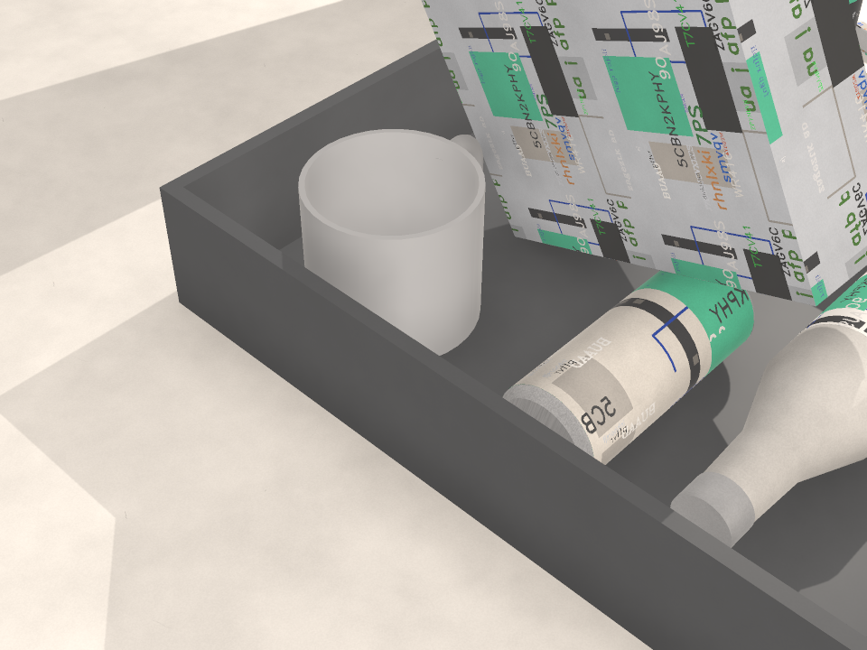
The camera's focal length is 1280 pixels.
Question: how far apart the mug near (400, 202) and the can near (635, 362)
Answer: 17 cm

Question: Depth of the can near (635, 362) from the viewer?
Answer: 57 cm

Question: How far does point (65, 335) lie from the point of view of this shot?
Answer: 66 cm

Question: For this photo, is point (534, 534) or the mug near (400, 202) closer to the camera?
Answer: Point (534, 534)

